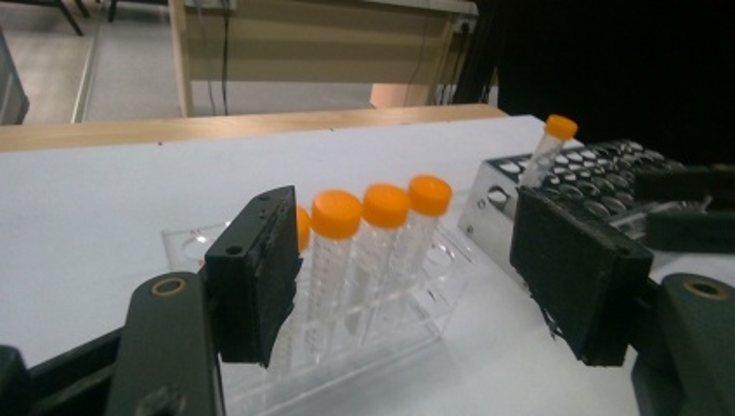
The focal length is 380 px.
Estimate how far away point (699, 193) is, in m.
0.240
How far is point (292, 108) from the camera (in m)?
2.220
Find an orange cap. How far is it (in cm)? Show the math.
Location: (335, 207)
Edge pixels: (312, 214), (359, 214)
Size in pixels = 359 − 312 = 47 px
True size ≈ 1.8 cm
Depth = focal length × true size / size in pixels = 380 × 1.8 / 47 = 14.6 cm
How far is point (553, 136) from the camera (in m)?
0.276
